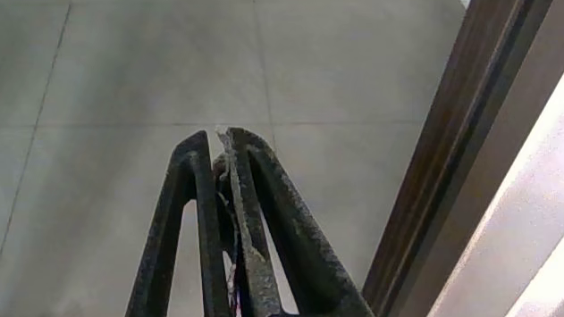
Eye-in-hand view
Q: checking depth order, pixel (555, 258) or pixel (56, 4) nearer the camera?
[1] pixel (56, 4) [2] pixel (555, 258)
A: 2
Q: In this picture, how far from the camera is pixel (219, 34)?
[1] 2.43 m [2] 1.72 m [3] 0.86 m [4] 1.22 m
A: 2
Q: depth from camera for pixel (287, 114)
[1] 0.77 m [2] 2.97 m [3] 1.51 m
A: 3
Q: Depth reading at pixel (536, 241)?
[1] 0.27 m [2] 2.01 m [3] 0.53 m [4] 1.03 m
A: 3
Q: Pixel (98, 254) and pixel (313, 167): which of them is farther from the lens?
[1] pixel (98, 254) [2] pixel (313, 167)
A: 2
